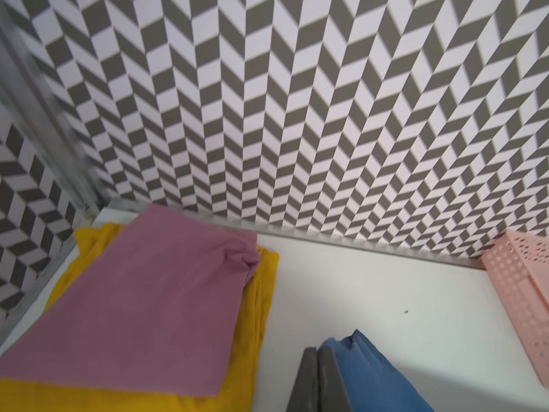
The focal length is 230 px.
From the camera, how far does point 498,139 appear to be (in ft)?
0.903

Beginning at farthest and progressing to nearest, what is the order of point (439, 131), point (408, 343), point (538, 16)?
1. point (408, 343)
2. point (439, 131)
3. point (538, 16)

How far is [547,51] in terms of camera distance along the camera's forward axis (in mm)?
211

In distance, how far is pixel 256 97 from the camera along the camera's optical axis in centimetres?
27.9

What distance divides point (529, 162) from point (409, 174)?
0.165 m

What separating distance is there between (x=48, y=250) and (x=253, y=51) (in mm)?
378

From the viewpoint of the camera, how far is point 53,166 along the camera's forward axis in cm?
34.1

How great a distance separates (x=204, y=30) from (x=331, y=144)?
0.595ft

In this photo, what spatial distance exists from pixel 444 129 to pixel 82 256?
0.495 m

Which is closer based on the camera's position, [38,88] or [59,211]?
[38,88]

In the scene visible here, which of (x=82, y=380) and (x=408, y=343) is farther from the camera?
(x=408, y=343)

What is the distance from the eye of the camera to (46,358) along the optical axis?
22.1 centimetres

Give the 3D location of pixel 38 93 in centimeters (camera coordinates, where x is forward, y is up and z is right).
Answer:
(29.8, 11.8, -26.3)

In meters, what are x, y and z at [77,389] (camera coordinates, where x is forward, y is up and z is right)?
(0.232, -0.162, -0.185)

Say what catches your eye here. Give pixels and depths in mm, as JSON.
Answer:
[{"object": "yellow t-shirt", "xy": [263, 282], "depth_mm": 344}, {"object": "mauve-pink t-shirt", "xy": [143, 302], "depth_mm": 261}]

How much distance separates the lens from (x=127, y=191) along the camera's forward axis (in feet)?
1.359

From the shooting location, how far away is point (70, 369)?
220mm

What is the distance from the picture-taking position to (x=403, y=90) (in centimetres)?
25.2
